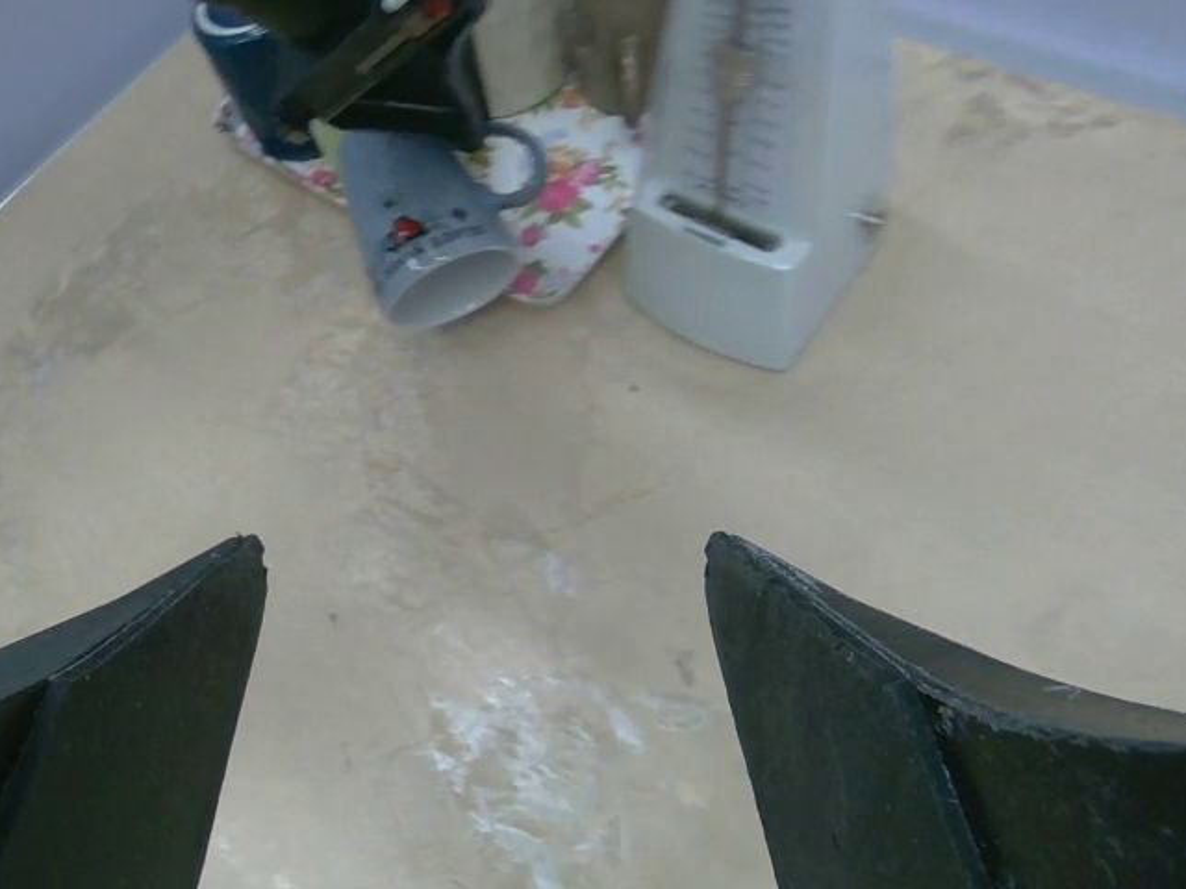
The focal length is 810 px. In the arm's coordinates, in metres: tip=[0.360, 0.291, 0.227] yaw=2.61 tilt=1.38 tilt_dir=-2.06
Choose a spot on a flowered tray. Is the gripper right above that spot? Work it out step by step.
Flowered tray: pixel (567, 226)
Going straight down, the gripper lands at: (601, 789)
Error right in the picture ≈ 0.008 m (measured in the arm's xy plane; from this camera angle, the point appears left of the landing spot)
Error up in the picture ≈ 0.280 m
Picture right, in the arm's axes = (cos(yaw), sin(yaw)) = (cos(2.61), sin(2.61)) = (-0.862, 0.507)
Picture up, in the arm's axes = (-sin(yaw), cos(yaw)) = (-0.507, -0.862)
Move = error right × picture right + error up × picture up = 0.008 × (-0.862, 0.507) + 0.280 × (-0.507, -0.862) = (-0.149, -0.237) m
New position = tip + move = (0.360, 0.291) + (-0.149, -0.237) = (0.211, 0.054) m
Distance to move = √((-0.149)² + (-0.237)²) = 0.280 m
Lined up (within 0.02 m)? 0.280 ≥ 0.02, so no
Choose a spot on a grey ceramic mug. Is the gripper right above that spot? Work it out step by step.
Grey ceramic mug: pixel (436, 241)
Going straight down, the gripper lands at: (601, 789)
Error right in the picture ≈ -0.041 m
Error up in the picture ≈ 0.200 m
Picture right, in the arm's axes = (cos(yaw), sin(yaw)) = (cos(2.61), sin(2.61)) = (-0.862, 0.507)
Picture up, in the arm's axes = (-sin(yaw), cos(yaw)) = (-0.507, -0.862)
Move = error right × picture right + error up × picture up = -0.041 × (-0.862, 0.507) + 0.200 × (-0.507, -0.862) = (-0.066, -0.193) m
New position = tip + move = (0.360, 0.291) + (-0.066, -0.193) = (0.294, 0.098) m
Distance to move = √((-0.066)² + (-0.193)²) = 0.204 m
Lined up (within 0.02 m)? 0.204 ≥ 0.02, so no
